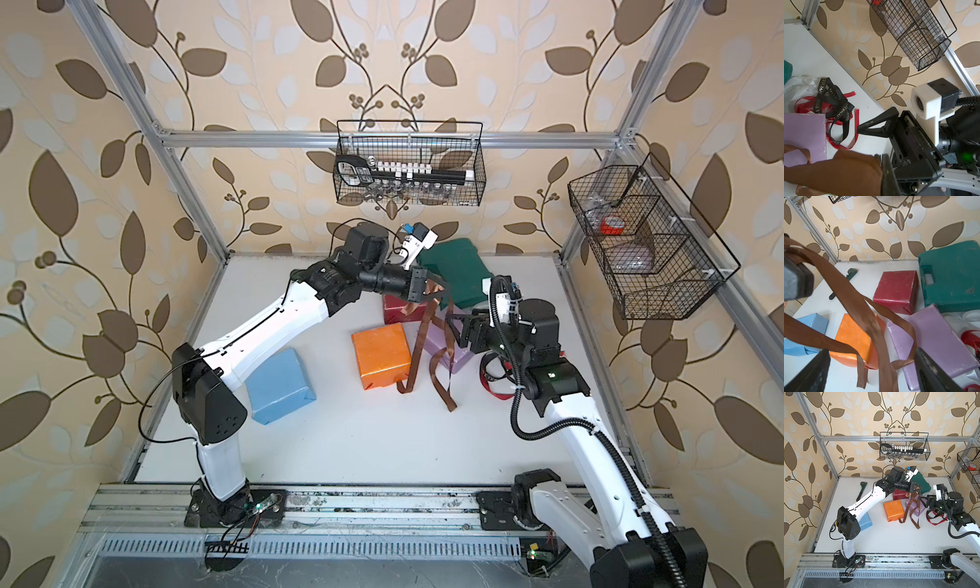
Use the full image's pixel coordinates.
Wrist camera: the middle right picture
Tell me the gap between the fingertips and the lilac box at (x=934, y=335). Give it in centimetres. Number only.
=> 21.3
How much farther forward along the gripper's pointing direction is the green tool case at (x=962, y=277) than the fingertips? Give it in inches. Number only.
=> 9.8
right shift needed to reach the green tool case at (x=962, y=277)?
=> yes
